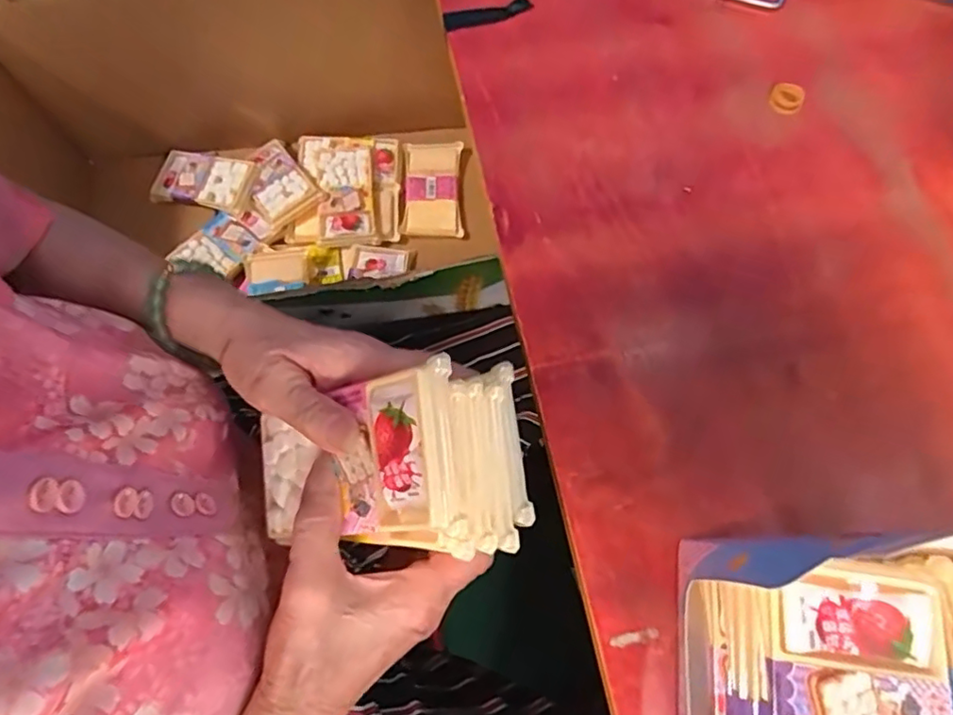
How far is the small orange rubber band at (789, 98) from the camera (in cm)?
41.8
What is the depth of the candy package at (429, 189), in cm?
78.9
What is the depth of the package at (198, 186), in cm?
76.2
